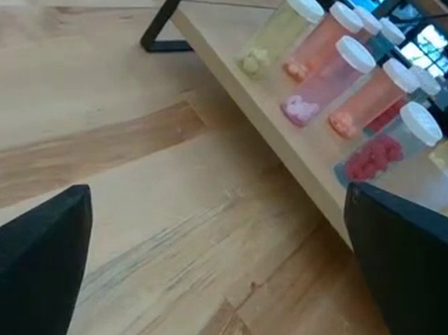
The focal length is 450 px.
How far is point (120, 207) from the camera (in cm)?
23.2
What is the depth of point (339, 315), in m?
0.27
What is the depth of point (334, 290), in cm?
28.1
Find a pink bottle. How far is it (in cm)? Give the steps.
Location: (349, 62)
Opposite edges: (290, 120), (363, 47)
Span in the image = sqrt((363 - 290)**2 + (120 - 47)**2) = 103 px
Actual span ~ 6.4 cm
Distance = focal length * actual span / span in the image = 450 * 6.4 / 103 = 28.0 cm
